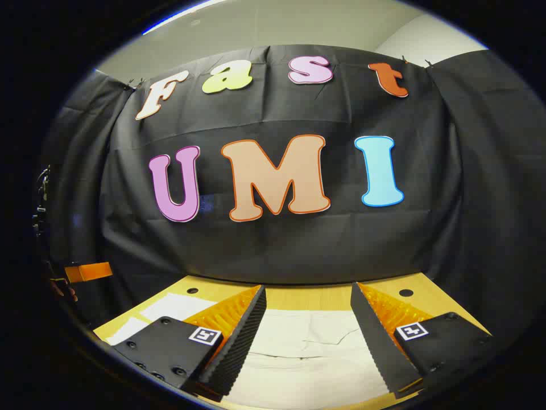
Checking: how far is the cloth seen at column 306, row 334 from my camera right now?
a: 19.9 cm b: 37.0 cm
b
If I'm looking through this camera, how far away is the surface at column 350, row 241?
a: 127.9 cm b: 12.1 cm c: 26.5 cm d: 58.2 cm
d
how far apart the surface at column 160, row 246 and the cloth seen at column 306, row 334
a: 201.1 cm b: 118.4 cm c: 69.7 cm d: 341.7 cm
c
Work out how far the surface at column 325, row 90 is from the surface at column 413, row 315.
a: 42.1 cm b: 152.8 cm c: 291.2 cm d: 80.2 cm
d
